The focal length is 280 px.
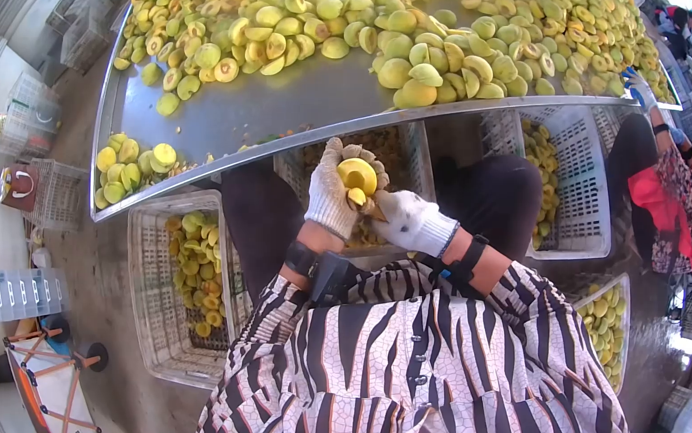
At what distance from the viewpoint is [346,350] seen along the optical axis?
10.23 inches

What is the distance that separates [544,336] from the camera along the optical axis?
247 mm

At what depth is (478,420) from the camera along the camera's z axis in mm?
155

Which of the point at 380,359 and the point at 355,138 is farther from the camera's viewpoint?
the point at 355,138

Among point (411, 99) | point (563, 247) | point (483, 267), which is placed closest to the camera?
point (483, 267)

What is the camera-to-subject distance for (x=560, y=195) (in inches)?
31.78

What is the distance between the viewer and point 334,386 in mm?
214

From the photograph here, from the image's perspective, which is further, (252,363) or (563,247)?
(563,247)

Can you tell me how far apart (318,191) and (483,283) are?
0.257m

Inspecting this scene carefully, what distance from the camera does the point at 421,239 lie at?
365 millimetres

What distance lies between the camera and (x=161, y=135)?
1.723ft

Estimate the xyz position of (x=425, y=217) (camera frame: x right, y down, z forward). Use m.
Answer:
(0.110, 0.001, 0.372)

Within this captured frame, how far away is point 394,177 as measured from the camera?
0.804m

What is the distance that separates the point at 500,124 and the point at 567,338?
2.305 ft

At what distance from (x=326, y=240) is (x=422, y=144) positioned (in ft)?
1.256

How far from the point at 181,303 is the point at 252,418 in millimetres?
818

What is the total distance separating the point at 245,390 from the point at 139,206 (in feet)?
2.262

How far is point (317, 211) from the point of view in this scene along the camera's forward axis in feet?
1.184

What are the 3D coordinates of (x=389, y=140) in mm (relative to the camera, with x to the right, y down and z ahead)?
(134, -235, 822)

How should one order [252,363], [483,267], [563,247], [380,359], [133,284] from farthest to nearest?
[563,247] > [133,284] > [483,267] > [252,363] > [380,359]

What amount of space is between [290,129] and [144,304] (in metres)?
0.679

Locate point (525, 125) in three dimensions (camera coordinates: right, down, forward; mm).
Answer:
(674, -348, 841)
